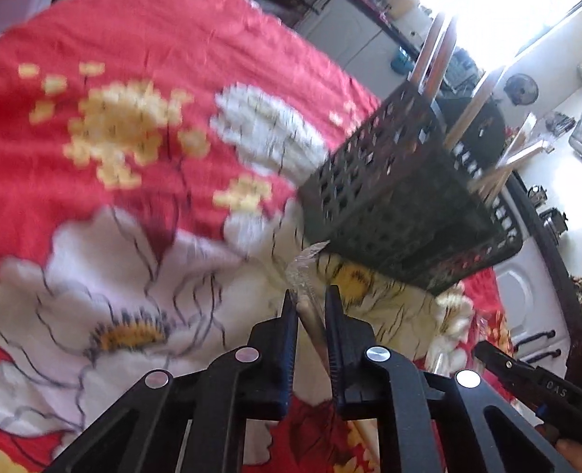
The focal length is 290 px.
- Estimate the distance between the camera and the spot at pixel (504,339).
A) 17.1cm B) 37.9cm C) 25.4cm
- B
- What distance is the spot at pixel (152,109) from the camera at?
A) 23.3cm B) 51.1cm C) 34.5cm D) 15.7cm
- D
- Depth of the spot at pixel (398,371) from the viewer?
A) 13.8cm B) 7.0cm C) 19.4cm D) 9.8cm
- B
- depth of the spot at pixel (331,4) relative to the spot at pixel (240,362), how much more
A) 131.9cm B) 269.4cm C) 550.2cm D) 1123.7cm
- A
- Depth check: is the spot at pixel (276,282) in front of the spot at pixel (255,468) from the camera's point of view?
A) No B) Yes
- A
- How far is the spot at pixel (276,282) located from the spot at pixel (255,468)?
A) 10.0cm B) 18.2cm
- A
